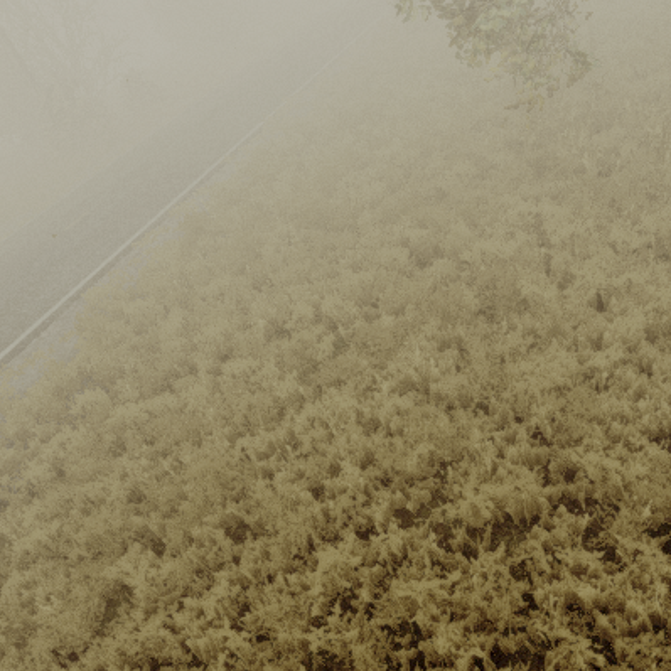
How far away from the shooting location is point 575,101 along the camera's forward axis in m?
12.4

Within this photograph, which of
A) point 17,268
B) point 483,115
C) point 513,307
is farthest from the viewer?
point 17,268

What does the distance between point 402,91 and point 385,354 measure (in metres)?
13.0

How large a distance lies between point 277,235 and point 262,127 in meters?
9.51

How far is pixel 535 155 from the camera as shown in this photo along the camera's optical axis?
1089 cm

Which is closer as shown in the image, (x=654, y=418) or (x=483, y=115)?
(x=654, y=418)

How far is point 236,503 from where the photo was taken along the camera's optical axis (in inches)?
270

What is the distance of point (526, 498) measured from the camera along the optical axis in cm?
541

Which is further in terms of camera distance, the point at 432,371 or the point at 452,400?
the point at 432,371

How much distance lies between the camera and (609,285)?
7804mm

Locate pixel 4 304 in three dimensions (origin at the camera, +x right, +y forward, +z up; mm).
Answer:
(-8536, 13777, 774)

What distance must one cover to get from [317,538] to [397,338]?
3222 mm

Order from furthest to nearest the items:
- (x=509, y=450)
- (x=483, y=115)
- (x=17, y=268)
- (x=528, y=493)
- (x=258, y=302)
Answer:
(x=17, y=268) > (x=483, y=115) > (x=258, y=302) > (x=509, y=450) > (x=528, y=493)

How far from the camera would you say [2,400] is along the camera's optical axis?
9621 millimetres

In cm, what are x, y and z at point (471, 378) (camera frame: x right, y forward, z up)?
(172, 688, -56)

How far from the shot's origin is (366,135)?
15772 mm

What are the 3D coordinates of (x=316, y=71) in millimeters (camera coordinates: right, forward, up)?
(-881, 24317, 11368)

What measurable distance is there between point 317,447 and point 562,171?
23.8ft

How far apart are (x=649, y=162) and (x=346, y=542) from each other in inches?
328

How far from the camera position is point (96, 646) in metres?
5.51

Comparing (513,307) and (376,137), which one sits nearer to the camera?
(513,307)

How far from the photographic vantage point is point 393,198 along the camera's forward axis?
38.6 feet
